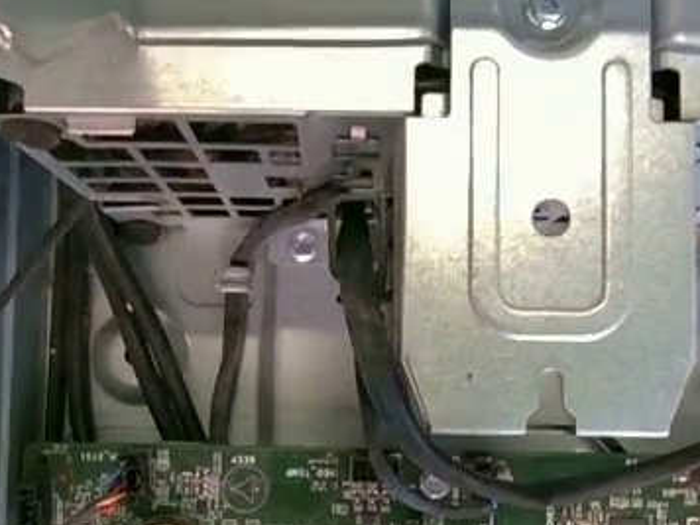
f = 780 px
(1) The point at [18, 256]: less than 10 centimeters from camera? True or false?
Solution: false
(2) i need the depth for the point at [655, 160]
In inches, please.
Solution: 5 inches.
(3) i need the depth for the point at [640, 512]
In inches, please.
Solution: 8 inches.
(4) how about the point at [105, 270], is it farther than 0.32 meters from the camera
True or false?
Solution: false
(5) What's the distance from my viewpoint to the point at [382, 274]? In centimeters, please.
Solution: I'd say 15 centimeters.
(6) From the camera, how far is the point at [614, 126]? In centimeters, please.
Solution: Its depth is about 13 centimeters.
